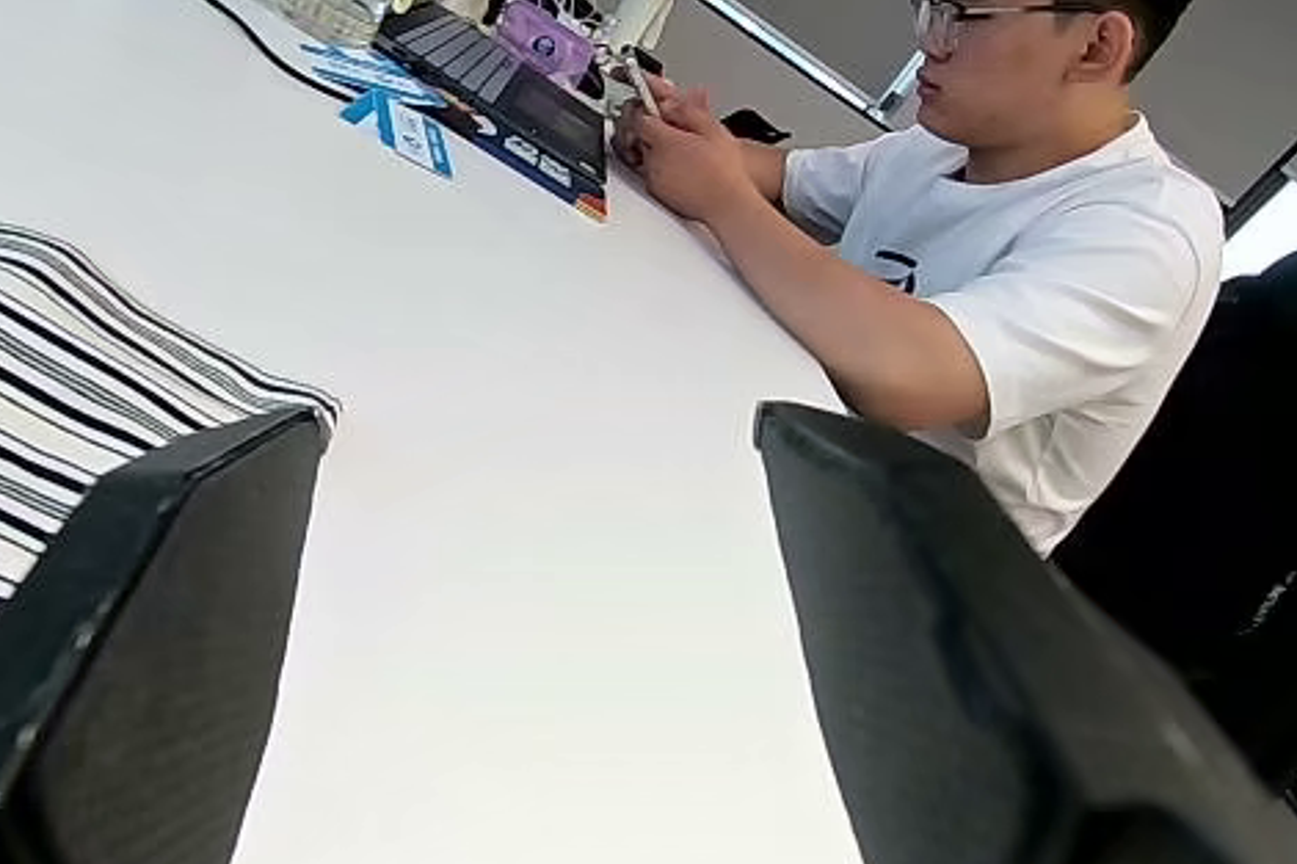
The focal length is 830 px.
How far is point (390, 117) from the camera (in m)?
0.558
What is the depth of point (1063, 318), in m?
0.667
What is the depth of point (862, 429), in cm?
8.5
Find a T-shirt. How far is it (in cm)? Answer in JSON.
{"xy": [1072, 271], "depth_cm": 68.0}
